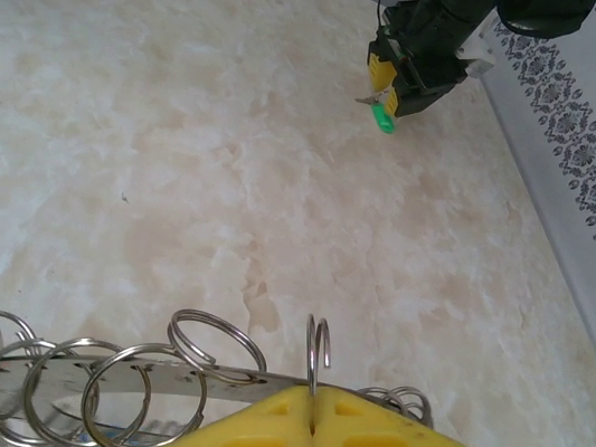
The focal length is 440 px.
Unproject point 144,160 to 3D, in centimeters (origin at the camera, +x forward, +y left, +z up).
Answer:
(34.6, 11.8, 4.9)

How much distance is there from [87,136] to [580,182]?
60.7 cm

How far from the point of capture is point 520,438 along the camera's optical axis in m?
0.379

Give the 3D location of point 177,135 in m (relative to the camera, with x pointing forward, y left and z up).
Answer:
(0.374, 0.101, 0.073)

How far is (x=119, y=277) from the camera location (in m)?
0.291

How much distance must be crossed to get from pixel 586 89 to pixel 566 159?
0.099 meters

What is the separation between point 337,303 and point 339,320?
15 millimetres

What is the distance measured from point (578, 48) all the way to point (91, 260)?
70.1cm

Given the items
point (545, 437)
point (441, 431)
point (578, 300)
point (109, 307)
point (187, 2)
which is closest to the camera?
point (109, 307)

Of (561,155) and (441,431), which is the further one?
(561,155)

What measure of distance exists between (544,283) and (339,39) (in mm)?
401

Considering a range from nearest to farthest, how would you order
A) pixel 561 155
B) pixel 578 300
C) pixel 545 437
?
pixel 545 437
pixel 578 300
pixel 561 155

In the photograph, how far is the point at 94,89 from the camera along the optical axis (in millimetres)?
358

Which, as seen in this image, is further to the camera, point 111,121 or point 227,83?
point 227,83

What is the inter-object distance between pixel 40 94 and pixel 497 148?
0.570m

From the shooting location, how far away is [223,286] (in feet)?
1.058

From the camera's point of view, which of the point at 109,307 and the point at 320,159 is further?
the point at 320,159

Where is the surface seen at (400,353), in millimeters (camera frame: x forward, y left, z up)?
(366, -87, -111)

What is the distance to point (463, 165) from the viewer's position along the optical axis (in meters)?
0.568

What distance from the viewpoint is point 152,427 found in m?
0.254

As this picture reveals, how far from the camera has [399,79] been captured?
44.0 centimetres

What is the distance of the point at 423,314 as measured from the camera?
0.401 metres

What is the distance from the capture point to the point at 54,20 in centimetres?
37.4
